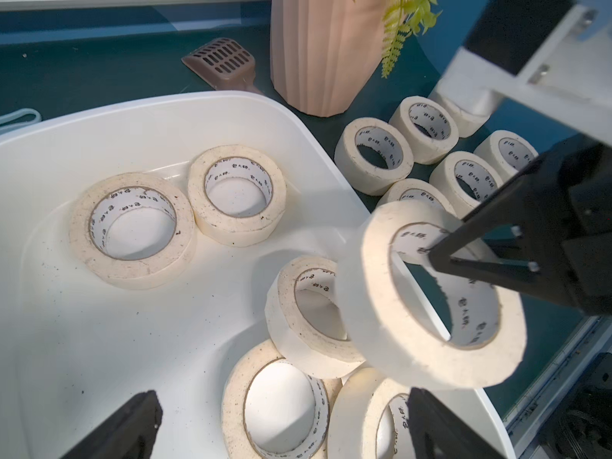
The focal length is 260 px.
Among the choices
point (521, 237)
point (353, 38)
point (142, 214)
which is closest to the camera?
point (521, 237)

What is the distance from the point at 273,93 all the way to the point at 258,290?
306 mm

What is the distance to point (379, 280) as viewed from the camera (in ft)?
0.517

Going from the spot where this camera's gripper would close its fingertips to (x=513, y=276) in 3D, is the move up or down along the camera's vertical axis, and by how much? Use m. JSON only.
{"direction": "up", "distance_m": 0.026}

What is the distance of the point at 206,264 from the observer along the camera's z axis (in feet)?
0.921

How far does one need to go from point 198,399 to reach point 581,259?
11.33 inches

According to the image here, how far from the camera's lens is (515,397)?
0.333 meters

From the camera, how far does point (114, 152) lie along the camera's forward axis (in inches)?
10.00

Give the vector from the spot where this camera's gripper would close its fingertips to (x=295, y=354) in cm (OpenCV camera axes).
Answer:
(-0.2, 4.8, 12.7)

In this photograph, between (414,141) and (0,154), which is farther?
(414,141)

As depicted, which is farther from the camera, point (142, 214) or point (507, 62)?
point (142, 214)

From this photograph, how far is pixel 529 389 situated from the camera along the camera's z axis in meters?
0.344

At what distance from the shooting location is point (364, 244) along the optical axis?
0.166 meters

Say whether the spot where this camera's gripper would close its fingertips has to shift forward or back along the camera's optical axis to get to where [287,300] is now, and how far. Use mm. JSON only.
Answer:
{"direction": "forward", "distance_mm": 135}

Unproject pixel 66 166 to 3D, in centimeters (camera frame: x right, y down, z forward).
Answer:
(-23.2, -5.7, 23.1)

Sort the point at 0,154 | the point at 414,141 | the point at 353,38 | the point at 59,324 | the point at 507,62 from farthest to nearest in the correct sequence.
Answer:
the point at 414,141 → the point at 353,38 → the point at 59,324 → the point at 0,154 → the point at 507,62

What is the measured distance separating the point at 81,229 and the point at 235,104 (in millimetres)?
196

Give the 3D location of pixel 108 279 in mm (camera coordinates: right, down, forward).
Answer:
(-184, 43, 222)

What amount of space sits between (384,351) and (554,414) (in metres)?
0.354

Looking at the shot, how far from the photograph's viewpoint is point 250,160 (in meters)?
0.315

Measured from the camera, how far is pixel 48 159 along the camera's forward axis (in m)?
0.217

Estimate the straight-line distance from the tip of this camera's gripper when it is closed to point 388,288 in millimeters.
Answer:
87

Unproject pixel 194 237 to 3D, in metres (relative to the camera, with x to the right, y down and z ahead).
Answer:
(-0.120, 0.009, 0.265)

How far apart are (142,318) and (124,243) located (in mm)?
79

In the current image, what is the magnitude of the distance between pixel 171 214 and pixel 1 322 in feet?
0.519

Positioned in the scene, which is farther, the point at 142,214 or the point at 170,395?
the point at 142,214

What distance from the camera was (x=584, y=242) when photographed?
134 mm
